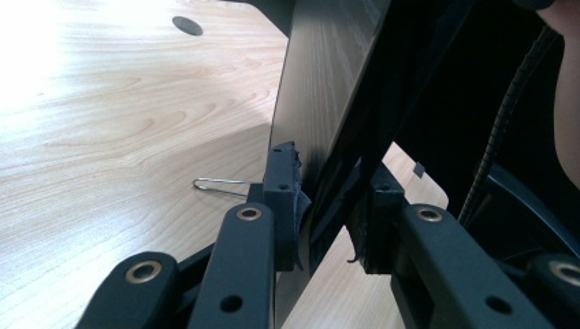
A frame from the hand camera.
Find the distance between the spot at (41,98) and the camera. Tell me briefly.

The depth is 26.8 centimeters.

The spot at (185,39) is how far from the spot at (289,152)? Tell me briefly.

Around 41.2 centimeters.

Depth-wise, the spot at (140,196) or the spot at (383,108): which comes first? Tell me briefly.

The spot at (383,108), I think.

